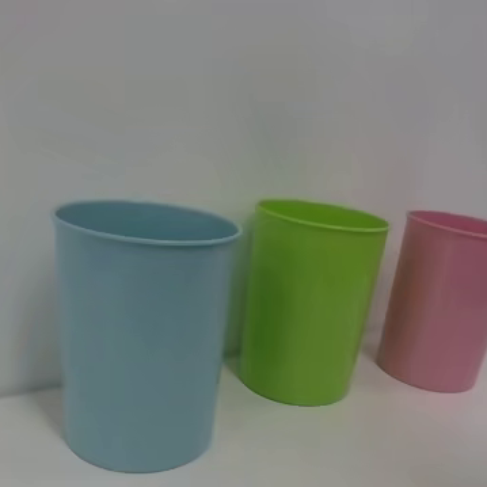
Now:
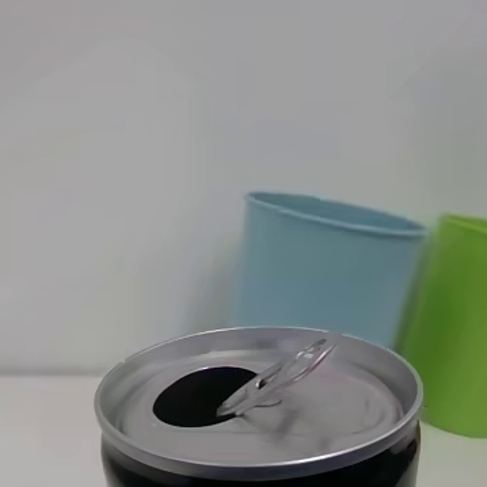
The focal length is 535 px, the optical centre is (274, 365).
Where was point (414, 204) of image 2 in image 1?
[232, 192]
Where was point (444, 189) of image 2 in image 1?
[259, 175]
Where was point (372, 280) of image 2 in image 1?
[192, 289]
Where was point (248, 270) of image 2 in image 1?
[69, 291]
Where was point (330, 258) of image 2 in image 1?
[147, 274]
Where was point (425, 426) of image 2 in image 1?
[270, 402]
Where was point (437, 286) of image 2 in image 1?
[263, 272]
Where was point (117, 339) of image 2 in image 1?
out of view
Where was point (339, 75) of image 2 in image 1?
[137, 71]
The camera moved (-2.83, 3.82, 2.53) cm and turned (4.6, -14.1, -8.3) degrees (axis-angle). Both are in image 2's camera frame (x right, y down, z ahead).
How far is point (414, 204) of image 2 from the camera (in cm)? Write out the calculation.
In image 1: (232, 192)
Lens distortion: small
Without the rotation = (232, 192) rotated by (-4.6, 14.1, 8.3) degrees = (386, 241)
Disparity in y = 241 − 204 = 37 px
Pixels from centre = 241 − 365 = -124 px
Depth = (focal length × move down − pixels from centre × move ahead) / disparity = (535 × 3.82 − (-124) × 2.53) / 37 = (2043.7 − (-313.72)) / 37 = 2357.42 / 37 = 63.7 cm
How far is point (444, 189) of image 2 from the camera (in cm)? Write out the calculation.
In image 1: (259, 175)
Lens distortion: small
Without the rotation = (259, 175) rotated by (-4.6, 14.1, 8.3) degrees = (416, 227)
Disparity in y = 227 − 189 = 38 px
Pixels from centre = 227 − 365 = -138 px
Depth = (focal length × move down − pixels from centre × move ahead) / disparity = (535 × 3.82 − (-138) × 2.53) / 38 = (2043.7 − (-349.14)) / 38 = 2392.84 / 38 = 63.0 cm
